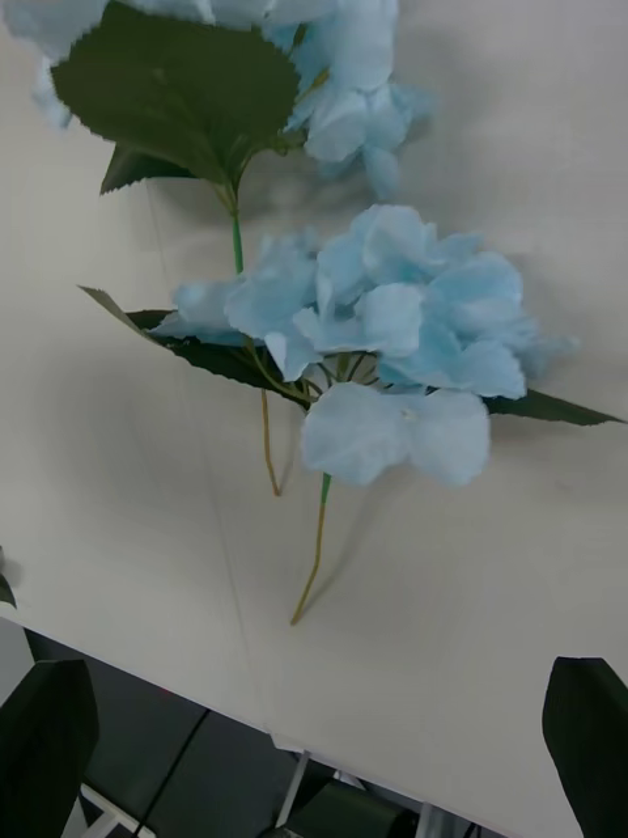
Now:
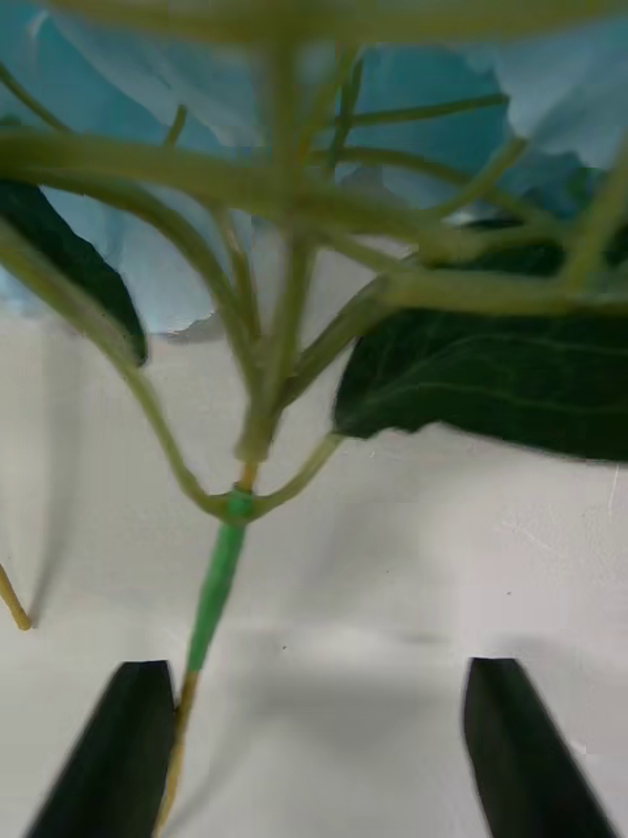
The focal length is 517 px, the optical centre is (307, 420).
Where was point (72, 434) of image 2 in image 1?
[298, 422]
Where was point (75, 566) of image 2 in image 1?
[296, 472]
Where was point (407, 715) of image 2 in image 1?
[417, 547]
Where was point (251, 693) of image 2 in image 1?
[358, 531]
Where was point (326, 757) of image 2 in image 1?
[386, 563]
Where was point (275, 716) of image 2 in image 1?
[367, 542]
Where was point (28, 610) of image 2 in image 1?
[278, 488]
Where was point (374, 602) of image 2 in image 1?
[402, 496]
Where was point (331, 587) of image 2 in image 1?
[386, 488]
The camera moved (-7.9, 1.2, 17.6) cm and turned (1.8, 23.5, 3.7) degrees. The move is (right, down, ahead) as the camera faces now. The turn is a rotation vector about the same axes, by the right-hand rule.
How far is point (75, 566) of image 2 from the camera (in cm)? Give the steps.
In image 1: (296, 472)
Lens distortion: small
Without the rotation = (296, 472) rotated by (-1.8, -23.5, -3.7) degrees = (73, 503)
Disparity in y = 503 - 566 = -63 px
Pixels from centre = 503 - 420 = 83 px
Depth = (focal length * move down - pixels from centre * move ahead) / disparity = (517 * 1.2 - 83 * 17.6) / (-63) = (620.4 - 1460.8) / (-63) = -840.4 / (-63) = 13.3 cm
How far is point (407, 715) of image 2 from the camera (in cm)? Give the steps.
In image 1: (417, 547)
Lens distortion: small
Without the rotation = (417, 547) rotated by (-1.8, -23.5, -3.7) degrees = (211, 563)
Disparity in x = 211 - 407 = -196 px
Pixels from centre = 211 - 307 = -96 px
Depth = (focal length * move right - pixels from centre * move ahead) / disparity = (517 * (-7.9) - (-96) * 17.6) / (-196) = (-4084.3 - (-1689.6)) / (-196) = -2394.7 / (-196) = 12.2 cm
